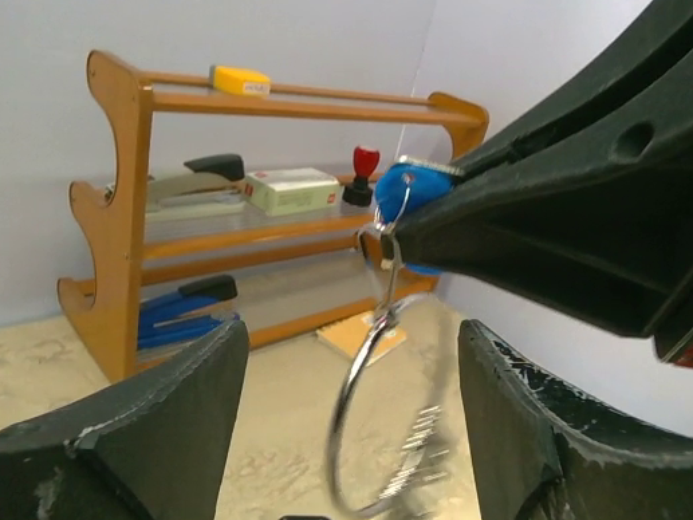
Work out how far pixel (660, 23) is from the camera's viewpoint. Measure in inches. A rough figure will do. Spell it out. four inches
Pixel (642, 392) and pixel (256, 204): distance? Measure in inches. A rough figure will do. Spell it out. twenty-two inches
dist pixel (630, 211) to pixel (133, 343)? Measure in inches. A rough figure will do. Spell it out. eighteen inches
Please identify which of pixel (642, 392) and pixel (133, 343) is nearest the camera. pixel (133, 343)
